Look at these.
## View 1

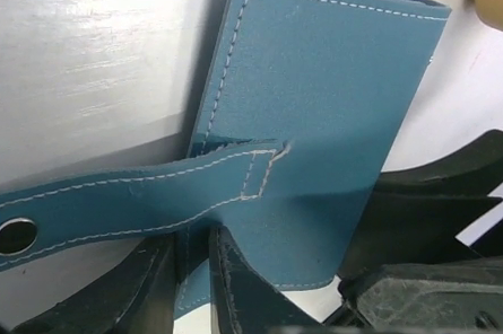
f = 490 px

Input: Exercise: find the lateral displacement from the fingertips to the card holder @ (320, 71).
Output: Right by 3.4cm
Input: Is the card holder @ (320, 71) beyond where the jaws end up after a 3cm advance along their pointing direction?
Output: Nope
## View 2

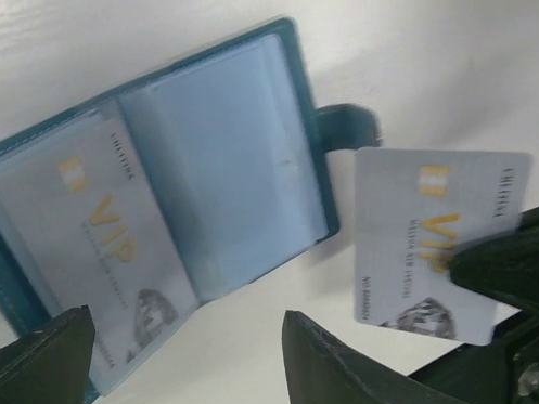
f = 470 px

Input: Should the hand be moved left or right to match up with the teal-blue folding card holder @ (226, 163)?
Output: Right
